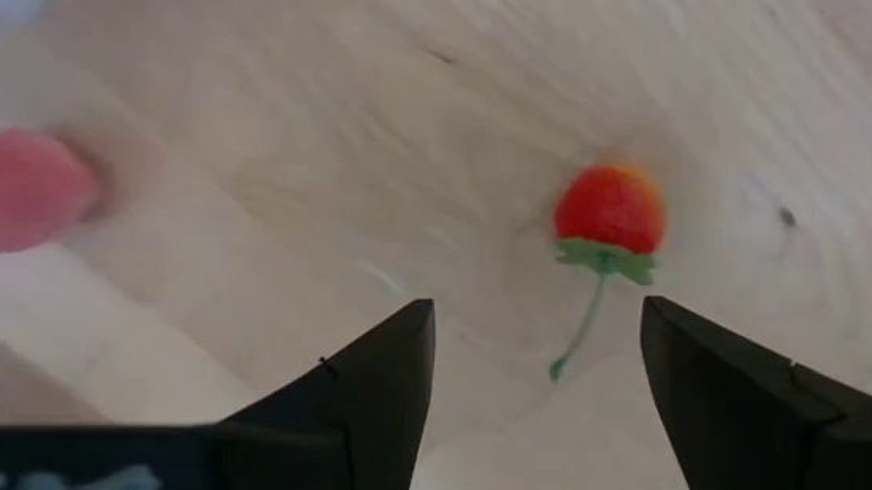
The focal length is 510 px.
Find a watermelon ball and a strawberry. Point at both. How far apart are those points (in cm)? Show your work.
Watermelon ball: pixel (38, 191), depth ≈ 13.2 cm
Strawberry: pixel (609, 210), depth ≈ 12.6 cm
Difference across the image ≈ 14.7 cm
Depth difference = 13.2 - 12.6 = 0.6 cm
Total distance = √(difference across the image² + depth difference²) = √(14.7² + 0.6²) = 14.7 cm
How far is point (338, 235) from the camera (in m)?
0.15
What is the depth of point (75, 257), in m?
0.15
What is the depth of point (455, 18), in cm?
12.6
